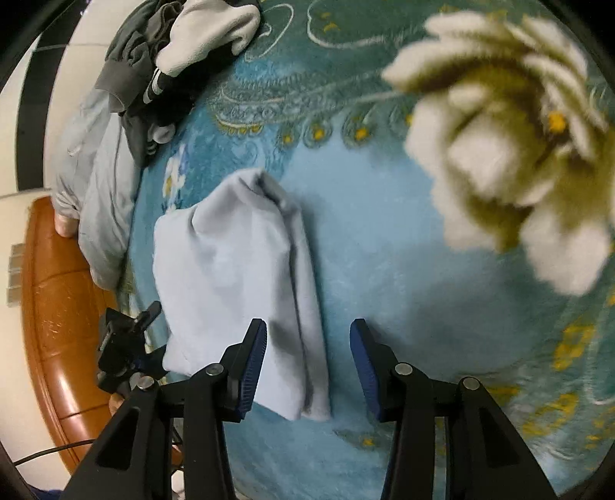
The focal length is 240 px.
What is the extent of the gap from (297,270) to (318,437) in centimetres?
15.5

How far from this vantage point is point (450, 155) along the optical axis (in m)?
0.086

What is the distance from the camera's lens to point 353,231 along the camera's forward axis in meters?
0.126

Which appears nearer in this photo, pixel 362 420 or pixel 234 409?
pixel 234 409

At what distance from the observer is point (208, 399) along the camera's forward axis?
0.060m

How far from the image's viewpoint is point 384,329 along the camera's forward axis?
0.121m

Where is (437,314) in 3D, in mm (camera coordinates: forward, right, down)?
(101, 64, 25)

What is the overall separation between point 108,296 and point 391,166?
1214 mm

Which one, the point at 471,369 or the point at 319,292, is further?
the point at 319,292

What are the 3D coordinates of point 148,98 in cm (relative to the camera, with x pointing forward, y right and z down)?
(17.4, -18.0, -18.7)

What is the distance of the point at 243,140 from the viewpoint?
0.177 metres

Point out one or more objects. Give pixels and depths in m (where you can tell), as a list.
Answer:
- bare blanket [384, 250]: 0.116 m
- grey-blue cloth [96, 192]

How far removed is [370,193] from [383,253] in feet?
0.104

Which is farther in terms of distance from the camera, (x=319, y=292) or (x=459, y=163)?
(x=319, y=292)

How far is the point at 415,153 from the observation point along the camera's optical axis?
0.316 feet

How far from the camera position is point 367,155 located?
0.371 ft

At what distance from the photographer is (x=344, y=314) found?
0.451 feet

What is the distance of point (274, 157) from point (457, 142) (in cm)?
12.1
